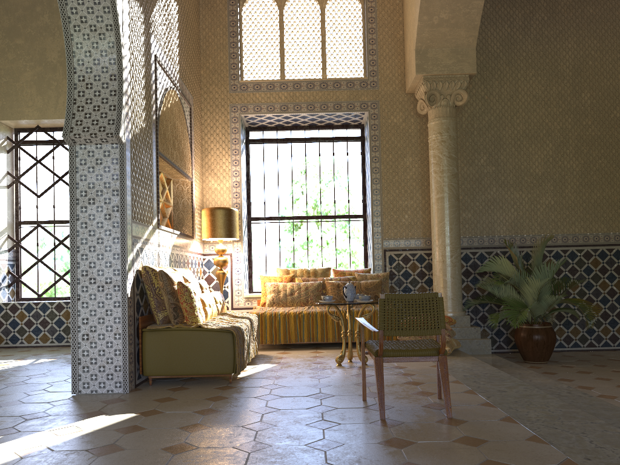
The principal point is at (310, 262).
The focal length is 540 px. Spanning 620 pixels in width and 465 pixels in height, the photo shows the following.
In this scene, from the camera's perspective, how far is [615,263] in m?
11.7

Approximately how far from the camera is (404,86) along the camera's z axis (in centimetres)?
1176

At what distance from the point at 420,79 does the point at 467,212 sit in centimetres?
299

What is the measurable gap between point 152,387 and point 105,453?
2687 mm

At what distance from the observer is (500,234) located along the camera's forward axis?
11669 mm

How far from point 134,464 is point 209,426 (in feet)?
3.55

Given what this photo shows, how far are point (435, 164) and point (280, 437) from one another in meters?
7.68

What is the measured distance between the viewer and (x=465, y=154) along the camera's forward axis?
38.4 ft

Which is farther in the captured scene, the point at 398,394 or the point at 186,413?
the point at 398,394

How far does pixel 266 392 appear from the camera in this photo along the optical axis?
6.47m

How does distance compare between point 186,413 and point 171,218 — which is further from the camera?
point 171,218

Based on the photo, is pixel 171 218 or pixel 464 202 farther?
pixel 464 202

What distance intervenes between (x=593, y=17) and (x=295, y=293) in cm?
895

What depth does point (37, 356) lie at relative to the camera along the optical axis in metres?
10.2

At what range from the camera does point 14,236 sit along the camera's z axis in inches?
484

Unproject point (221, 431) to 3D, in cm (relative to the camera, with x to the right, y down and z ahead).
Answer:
(-81, 154, 487)

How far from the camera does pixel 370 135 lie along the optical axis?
1172 cm

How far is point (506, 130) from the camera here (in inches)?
462

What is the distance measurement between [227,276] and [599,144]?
8.61 metres

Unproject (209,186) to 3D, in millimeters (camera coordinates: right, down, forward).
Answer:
(-2201, -1652, 11704)

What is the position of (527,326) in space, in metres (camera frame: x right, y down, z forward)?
(4.12, 1.22, 10.17)

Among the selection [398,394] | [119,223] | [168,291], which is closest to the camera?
[398,394]

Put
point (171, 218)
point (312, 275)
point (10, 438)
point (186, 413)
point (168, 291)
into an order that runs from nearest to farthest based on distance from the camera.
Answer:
1. point (10, 438)
2. point (186, 413)
3. point (168, 291)
4. point (171, 218)
5. point (312, 275)
